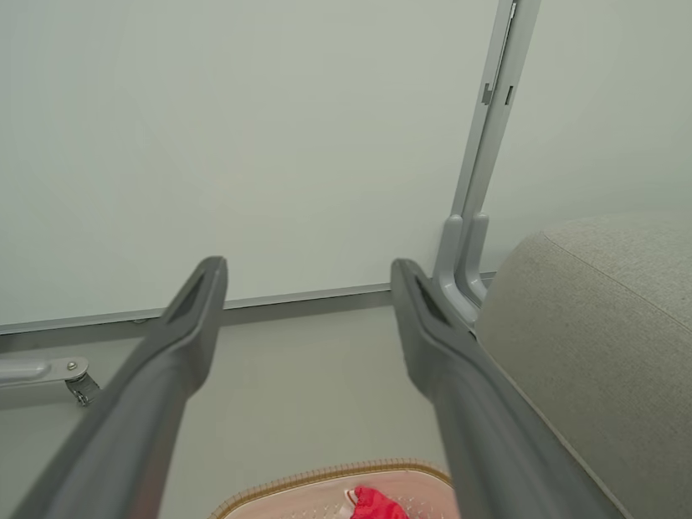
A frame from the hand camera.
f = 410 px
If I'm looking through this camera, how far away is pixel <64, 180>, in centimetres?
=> 57.9 centimetres.
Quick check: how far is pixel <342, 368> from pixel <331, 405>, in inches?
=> 3.5 inches.
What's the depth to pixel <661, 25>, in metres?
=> 0.829 metres.
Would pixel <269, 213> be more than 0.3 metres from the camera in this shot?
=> Yep.
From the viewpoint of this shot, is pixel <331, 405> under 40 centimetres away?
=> Nope.
